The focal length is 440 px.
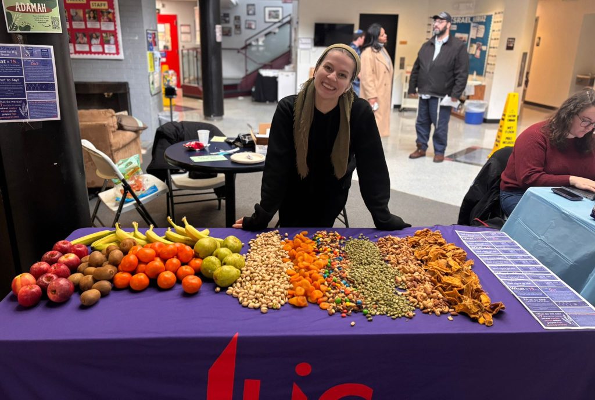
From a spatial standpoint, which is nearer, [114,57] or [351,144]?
[351,144]

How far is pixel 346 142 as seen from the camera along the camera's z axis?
2.09m

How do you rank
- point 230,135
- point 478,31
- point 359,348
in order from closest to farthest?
point 359,348 < point 230,135 < point 478,31

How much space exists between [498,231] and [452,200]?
8.66ft

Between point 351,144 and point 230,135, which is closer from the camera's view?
point 351,144

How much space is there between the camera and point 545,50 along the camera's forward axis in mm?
11977

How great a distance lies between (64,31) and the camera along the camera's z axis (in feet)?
7.50

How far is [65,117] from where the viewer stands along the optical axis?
2355 mm

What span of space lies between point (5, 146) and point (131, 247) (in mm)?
1023

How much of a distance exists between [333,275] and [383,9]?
34.2ft

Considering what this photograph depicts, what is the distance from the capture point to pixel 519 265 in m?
1.85

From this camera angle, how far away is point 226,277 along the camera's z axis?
5.32 feet

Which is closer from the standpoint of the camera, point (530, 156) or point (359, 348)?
point (359, 348)

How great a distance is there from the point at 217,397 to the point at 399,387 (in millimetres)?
619

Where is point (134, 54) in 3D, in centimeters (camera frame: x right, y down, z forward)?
(-240, -213, 645)

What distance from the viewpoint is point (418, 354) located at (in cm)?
145

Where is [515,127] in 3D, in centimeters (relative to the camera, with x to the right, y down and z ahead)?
(297, -99, 598)

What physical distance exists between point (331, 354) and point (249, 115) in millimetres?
8987

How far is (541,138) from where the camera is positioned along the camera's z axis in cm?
274

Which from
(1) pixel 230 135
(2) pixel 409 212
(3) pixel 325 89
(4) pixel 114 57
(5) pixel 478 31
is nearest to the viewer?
(3) pixel 325 89

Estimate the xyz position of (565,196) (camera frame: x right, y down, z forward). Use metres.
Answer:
(1.38, -0.02, 2.27)

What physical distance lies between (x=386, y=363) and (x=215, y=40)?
27.9 ft

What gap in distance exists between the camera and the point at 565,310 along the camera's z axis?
1.54 meters
